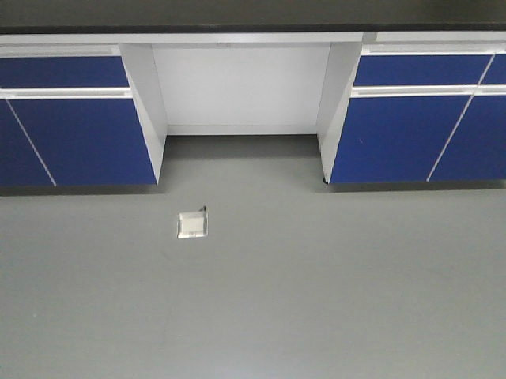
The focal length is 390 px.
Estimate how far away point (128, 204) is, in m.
1.625
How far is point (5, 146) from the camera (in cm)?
145.7
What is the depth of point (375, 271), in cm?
142.2
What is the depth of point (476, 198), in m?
1.631
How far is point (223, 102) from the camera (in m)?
1.733
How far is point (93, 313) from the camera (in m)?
1.332
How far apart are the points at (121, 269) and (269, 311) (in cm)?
56.3
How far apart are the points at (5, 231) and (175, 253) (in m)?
0.681
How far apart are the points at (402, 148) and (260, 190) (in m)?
0.586
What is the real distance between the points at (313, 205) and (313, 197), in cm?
4.0
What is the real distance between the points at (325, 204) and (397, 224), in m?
0.293
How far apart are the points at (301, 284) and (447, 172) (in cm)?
78.9
